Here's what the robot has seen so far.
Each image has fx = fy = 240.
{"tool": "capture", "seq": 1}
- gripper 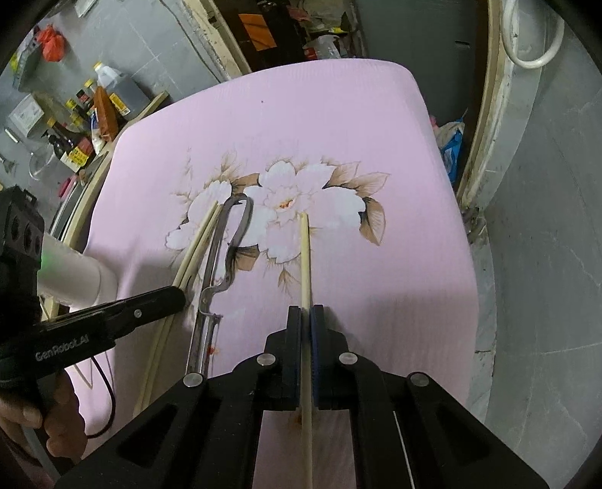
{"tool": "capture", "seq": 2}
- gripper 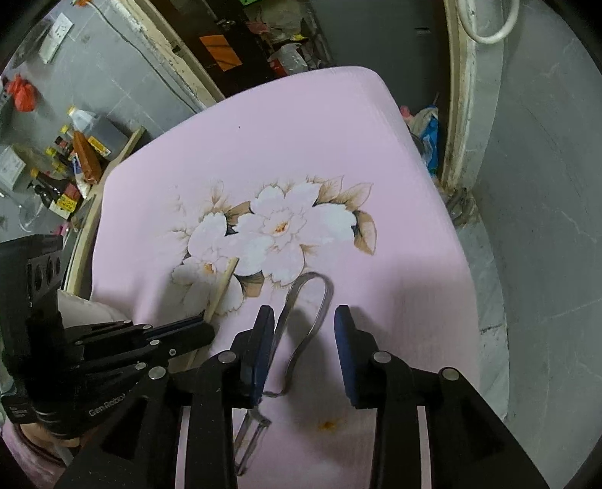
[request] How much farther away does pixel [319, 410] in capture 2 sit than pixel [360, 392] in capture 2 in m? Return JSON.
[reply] {"result_m": 0.048}
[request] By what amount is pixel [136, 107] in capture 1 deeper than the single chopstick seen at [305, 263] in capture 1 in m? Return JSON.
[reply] {"result_m": 0.342}
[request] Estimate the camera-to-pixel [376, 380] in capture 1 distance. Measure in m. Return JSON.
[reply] {"result_m": 0.065}
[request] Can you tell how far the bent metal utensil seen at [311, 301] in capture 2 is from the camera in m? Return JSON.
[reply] {"result_m": 0.147}
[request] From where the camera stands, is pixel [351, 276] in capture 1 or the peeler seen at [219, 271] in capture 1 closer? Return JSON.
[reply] {"result": "pixel [351, 276] in capture 1"}
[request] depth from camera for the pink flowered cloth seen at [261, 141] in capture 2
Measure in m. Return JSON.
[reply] {"result_m": 0.236}
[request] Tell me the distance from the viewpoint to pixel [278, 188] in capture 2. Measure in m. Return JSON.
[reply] {"result_m": 0.203}
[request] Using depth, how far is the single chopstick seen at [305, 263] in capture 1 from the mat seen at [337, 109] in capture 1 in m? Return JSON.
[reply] {"result_m": 0.157}
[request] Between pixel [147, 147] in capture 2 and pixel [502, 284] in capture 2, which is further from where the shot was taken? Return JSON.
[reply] {"result": "pixel [502, 284] in capture 2"}
